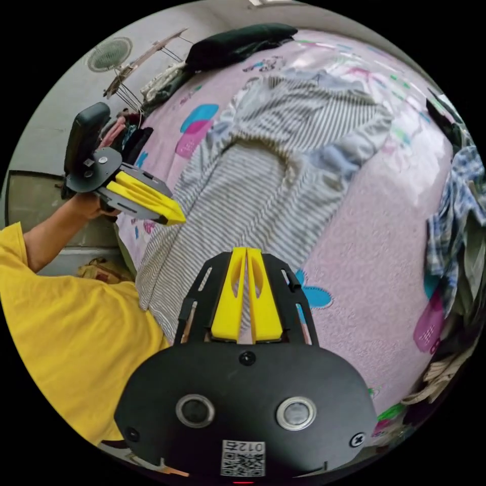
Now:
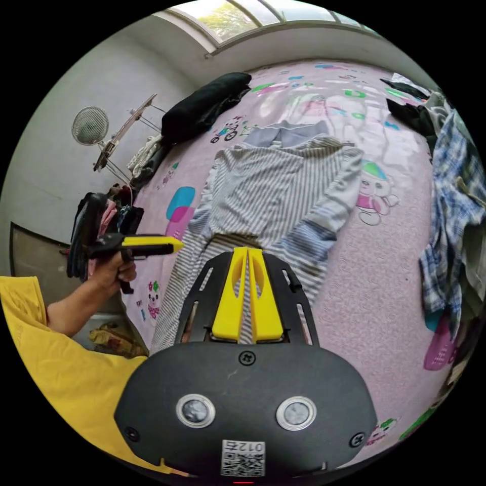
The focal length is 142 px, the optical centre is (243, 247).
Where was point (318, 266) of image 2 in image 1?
[341, 182]
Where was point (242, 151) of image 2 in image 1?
[277, 79]
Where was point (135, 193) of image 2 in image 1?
[144, 117]
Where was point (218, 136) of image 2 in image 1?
[253, 67]
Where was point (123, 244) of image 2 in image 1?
moved
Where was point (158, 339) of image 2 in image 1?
[148, 255]
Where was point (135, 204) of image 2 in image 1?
[143, 126]
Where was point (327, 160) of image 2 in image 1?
[360, 108]
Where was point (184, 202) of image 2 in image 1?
[203, 116]
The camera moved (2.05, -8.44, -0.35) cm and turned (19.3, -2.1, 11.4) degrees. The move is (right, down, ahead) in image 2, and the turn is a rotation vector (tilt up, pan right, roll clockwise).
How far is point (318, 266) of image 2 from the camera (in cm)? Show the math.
Same point in image 1: (341, 182)
Lens distortion: too large to triangulate
Estimated depth ~ 17.6 cm
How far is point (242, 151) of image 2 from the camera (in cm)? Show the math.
Same point in image 1: (277, 79)
Lens distortion: too large to triangulate
Estimated depth ~ 30.3 cm
